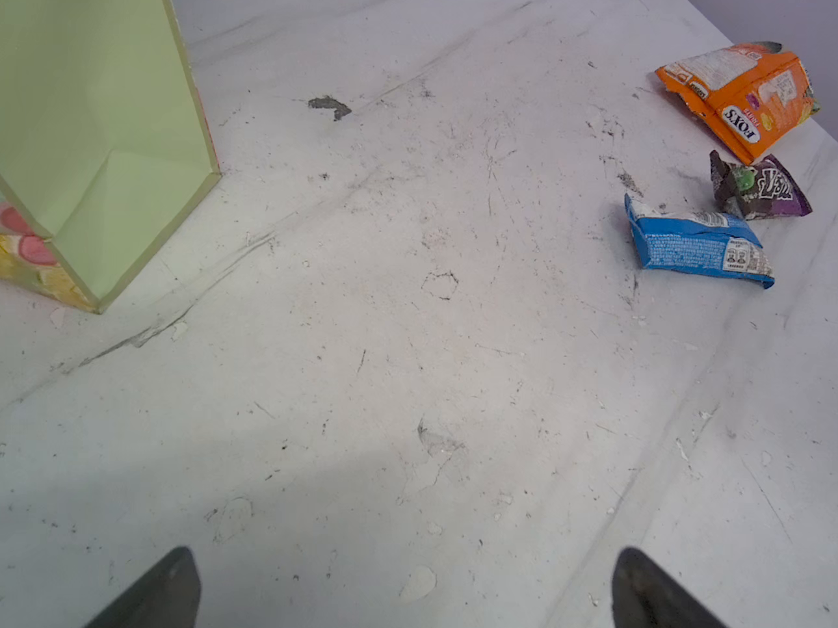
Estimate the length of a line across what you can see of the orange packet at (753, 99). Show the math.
True size ≈ 10.8 cm
Edge pixels: (714, 50), (781, 135)
Apparent size = √((781 - 714)² + (135 - 50)²) = 108 px
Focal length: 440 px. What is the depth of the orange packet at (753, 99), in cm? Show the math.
Depth = focal length × true size / apparent size = 440 × 10.8 / 108 = 44.0 cm
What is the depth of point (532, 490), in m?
0.22
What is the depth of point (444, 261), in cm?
28.7
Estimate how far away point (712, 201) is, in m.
0.39
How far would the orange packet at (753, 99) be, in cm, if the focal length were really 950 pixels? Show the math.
Depth = focal length × true size / apparent size = 950 × 10.8 / 108 = 95.0 cm
